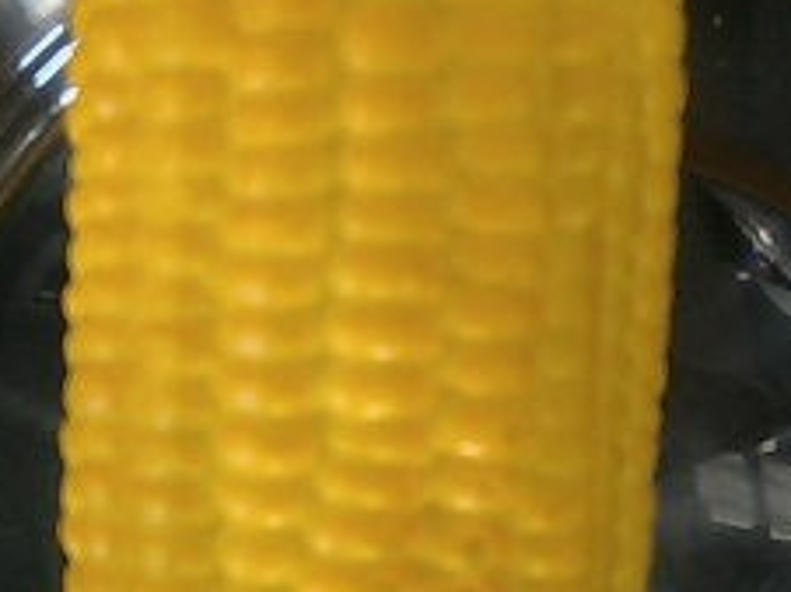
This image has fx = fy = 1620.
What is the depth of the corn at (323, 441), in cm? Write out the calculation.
True size ≈ 5.1 cm
Edge pixels: (61, 438), (656, 445)
Size in the image = √((656 − 61)² + (445 − 438)²) = 595 px
Depth = focal length × true size / size in the image = 1620 × 5.1 / 595 = 13.9 cm
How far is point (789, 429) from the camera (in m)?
0.22
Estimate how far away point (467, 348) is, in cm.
12.7
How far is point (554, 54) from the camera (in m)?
0.12
